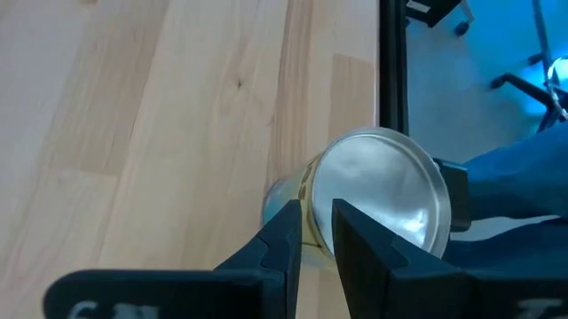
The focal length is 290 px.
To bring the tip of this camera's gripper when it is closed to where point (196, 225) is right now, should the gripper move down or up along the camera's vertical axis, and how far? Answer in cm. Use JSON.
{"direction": "down", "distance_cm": 2.2}

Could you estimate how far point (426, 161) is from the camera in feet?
0.422

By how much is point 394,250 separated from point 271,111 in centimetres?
17.3

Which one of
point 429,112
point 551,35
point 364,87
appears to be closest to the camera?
point 364,87

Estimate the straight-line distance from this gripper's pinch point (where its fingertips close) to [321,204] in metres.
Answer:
0.005

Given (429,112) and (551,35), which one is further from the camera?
(551,35)

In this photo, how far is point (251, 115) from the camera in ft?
0.719

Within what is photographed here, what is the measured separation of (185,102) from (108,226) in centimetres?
9.6

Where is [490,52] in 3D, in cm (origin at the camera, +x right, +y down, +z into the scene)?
(110.1, -59.5, 153.4)

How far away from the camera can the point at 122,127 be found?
191 millimetres

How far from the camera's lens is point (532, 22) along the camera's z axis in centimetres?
171.0

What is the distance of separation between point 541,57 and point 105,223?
7.361 ft

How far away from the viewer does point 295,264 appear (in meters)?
0.077

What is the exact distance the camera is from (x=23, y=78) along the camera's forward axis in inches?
7.15

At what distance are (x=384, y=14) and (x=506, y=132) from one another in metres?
1.499

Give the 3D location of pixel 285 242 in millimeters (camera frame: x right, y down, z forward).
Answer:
(0, 19, 70)

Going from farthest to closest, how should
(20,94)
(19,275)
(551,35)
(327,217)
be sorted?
(551,35), (20,94), (19,275), (327,217)

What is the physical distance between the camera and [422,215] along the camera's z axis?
4.81 inches

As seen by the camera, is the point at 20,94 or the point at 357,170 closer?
the point at 357,170

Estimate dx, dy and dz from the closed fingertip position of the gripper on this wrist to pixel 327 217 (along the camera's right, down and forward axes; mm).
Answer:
(6, 2, 1)

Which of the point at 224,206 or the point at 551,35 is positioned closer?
the point at 224,206

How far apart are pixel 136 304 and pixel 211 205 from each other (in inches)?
6.35

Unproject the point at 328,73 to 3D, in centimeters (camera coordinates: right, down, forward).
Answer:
(3.7, -7.8, 25.0)

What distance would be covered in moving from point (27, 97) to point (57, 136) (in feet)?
0.103

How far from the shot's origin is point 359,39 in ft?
0.887

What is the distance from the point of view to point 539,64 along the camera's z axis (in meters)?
1.615

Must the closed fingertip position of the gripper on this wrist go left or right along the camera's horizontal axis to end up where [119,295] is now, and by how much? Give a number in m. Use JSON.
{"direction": "left", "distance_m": 0.031}
